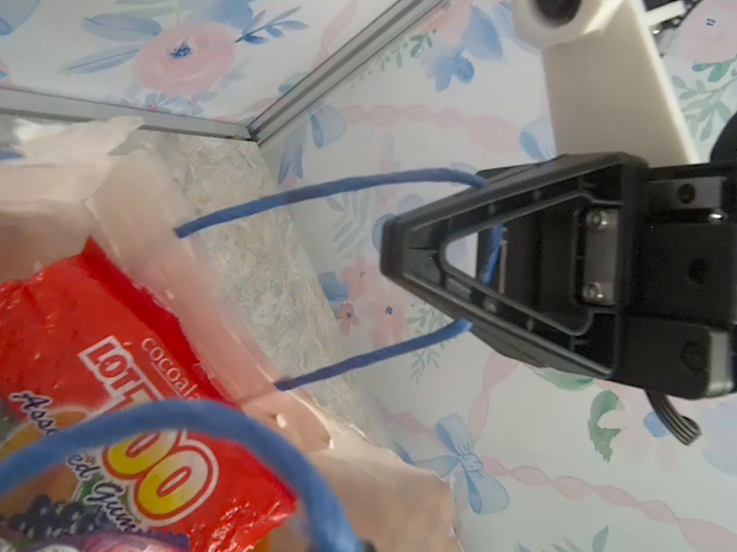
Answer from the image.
deeper of the spot at pixel x=712, y=257 and the spot at pixel x=488, y=533	The spot at pixel x=488, y=533.
larger camera distance the spot at pixel x=501, y=140 or the spot at pixel x=146, y=51	The spot at pixel x=501, y=140.
distance camera to the spot at pixel x=63, y=43	0.519 m.
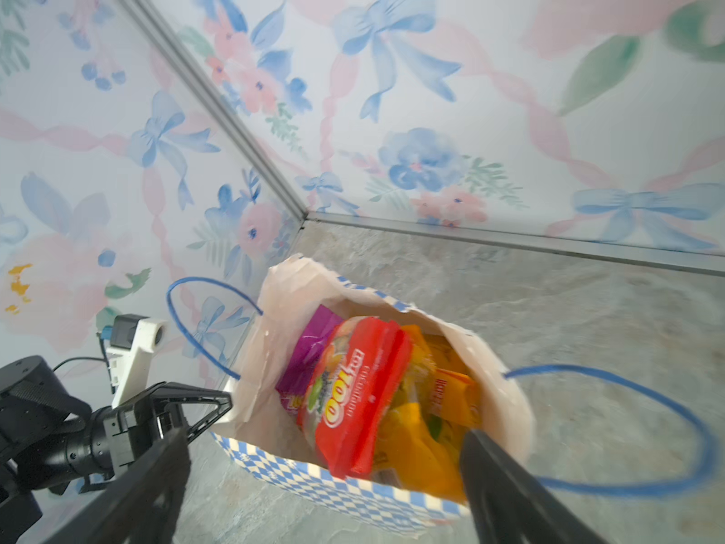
deeper of the spot at pixel x=638, y=41 and the spot at pixel x=519, y=155	The spot at pixel x=519, y=155.
larger camera distance the spot at pixel x=421, y=231 or the spot at pixel x=604, y=59	The spot at pixel x=421, y=231.
distance camera to the spot at pixel x=356, y=209	0.778 m.
